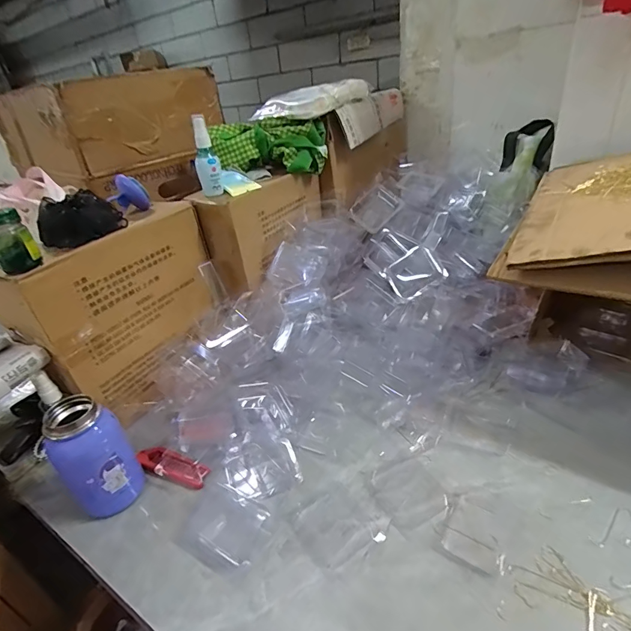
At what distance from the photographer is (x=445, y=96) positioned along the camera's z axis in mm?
950

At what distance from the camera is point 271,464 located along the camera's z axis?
50.6 centimetres

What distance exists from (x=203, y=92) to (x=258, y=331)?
54.8cm

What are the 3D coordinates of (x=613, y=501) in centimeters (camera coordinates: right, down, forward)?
(31.9, 19.9, 42.0)

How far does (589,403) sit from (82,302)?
2.275 feet

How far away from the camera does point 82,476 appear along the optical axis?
1.401 ft

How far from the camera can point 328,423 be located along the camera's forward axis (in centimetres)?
55.9

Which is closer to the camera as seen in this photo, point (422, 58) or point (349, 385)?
point (349, 385)

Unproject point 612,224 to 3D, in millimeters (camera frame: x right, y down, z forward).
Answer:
(348, -107, 460)

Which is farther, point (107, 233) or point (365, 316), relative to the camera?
point (365, 316)

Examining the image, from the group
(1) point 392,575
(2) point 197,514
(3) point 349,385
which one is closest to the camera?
(1) point 392,575

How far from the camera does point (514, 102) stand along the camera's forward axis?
851 mm

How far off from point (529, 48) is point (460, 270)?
0.520m

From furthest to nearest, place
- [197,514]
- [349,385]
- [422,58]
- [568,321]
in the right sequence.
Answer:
[422,58] > [568,321] > [349,385] > [197,514]

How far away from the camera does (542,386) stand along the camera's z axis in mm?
572

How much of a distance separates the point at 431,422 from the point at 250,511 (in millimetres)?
260

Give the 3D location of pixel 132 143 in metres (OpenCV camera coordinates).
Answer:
(-0.351, -0.330, 0.755)

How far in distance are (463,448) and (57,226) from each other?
23.48 inches

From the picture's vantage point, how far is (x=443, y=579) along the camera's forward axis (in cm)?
37.4

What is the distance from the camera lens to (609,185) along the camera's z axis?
1.797 ft

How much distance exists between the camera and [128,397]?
0.596m

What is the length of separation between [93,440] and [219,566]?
19.0 cm

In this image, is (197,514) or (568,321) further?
(568,321)
